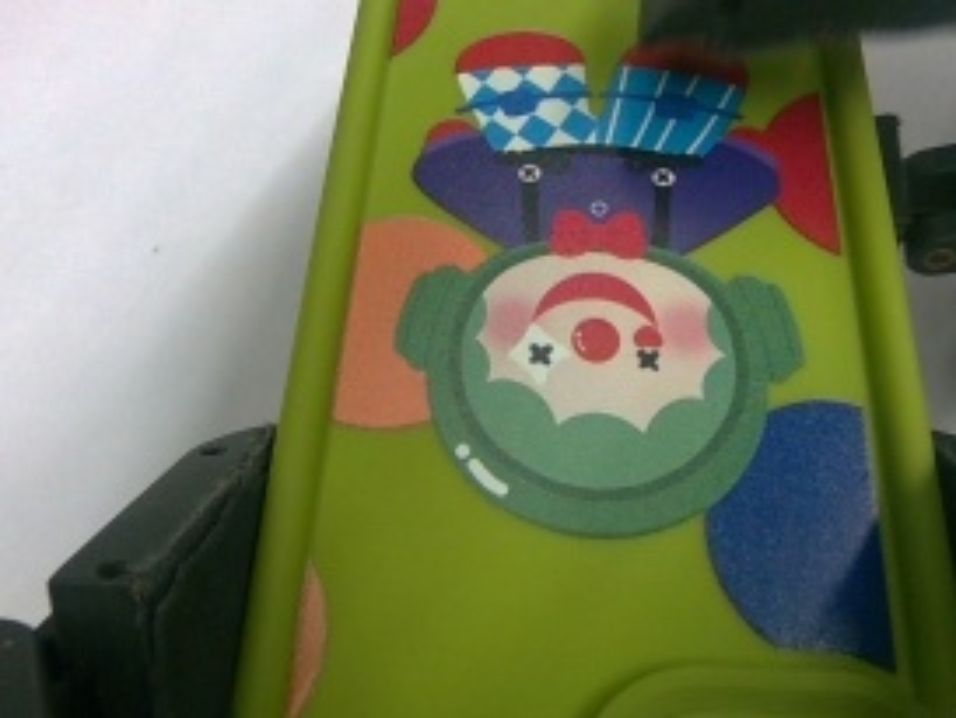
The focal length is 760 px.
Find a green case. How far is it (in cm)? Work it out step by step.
Position in the image: (604, 590)
Opposite edges: (281, 420), (926, 420)
Size in pixels = 926 - 281 = 645 px
True size ≈ 6.7 cm
Depth = focal length * true size / size in pixels = 760 * 6.7 / 645 = 7.9 cm
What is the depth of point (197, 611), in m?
0.065
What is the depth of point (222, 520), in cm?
7.0
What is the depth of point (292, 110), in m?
0.181
